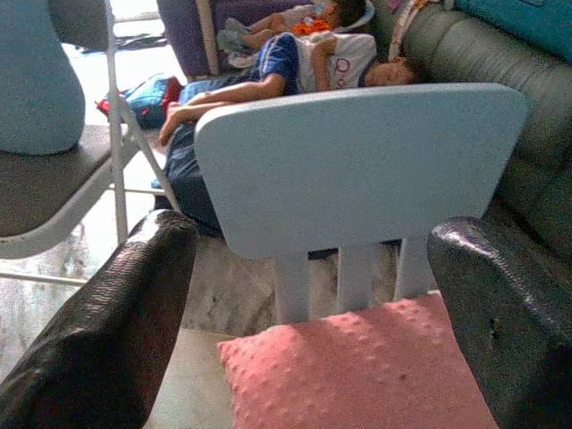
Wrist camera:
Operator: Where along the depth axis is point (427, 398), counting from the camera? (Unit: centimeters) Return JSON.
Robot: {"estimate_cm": 41.4}
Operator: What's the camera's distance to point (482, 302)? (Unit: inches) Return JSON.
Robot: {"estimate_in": 3.0}
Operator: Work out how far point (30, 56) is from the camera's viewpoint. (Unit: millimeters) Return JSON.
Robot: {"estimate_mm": 595}
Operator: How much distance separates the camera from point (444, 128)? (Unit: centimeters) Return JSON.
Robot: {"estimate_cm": 38.7}
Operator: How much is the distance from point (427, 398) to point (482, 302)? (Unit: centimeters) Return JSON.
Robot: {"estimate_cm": 40.6}
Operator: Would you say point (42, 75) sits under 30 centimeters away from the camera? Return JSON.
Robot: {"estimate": false}
